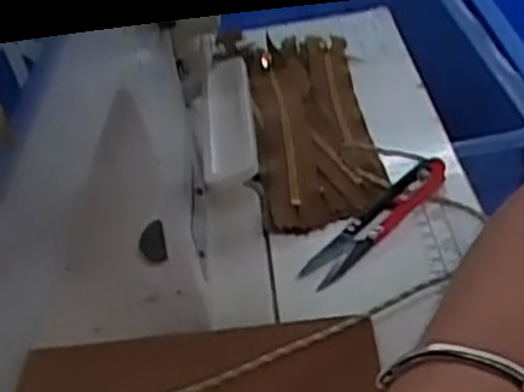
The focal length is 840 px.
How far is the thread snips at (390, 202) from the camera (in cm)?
43.4
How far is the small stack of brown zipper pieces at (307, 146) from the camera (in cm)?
52.2
